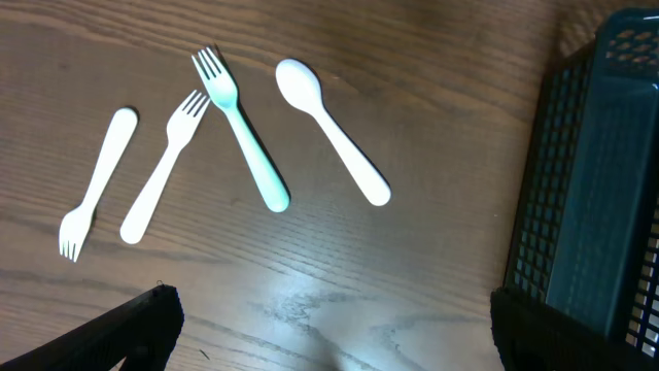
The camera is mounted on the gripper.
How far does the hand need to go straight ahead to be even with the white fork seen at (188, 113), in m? Looking down the gripper's axis, the fingertips are behind the white fork seen at (188, 113) by 0.237 meters.
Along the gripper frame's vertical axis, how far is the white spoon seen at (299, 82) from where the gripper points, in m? The up/down offset of the white spoon seen at (299, 82) from the tool axis, in the end effector's frame, is 0.022 meters up.
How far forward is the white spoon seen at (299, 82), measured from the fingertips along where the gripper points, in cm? The axial distance from the jaws to the white spoon seen at (299, 82) is 24.4 centimeters.
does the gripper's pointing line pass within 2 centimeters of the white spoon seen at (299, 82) No
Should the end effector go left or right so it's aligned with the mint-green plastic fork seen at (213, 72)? With respect to the fingers, the mint-green plastic fork seen at (213, 72) is located on the left.
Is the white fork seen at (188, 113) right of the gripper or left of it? In the photo, the white fork seen at (188, 113) is found to the left of the gripper.
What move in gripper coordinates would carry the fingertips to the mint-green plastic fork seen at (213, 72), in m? Measured from the fingertips in the gripper frame, the mint-green plastic fork seen at (213, 72) lies 0.109 meters to the left, 0.031 meters up and 0.250 meters forward.
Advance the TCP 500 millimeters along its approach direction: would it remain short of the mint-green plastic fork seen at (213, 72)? No
